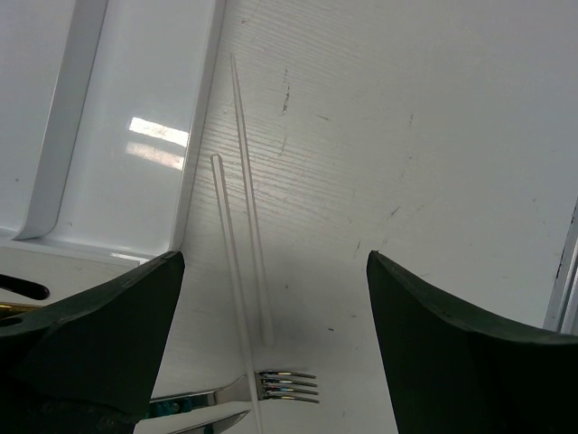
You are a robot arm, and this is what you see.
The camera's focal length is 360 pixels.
How far would the fingers have to move in a straight line to touch the silver fork (millimetres)? Answer: 181
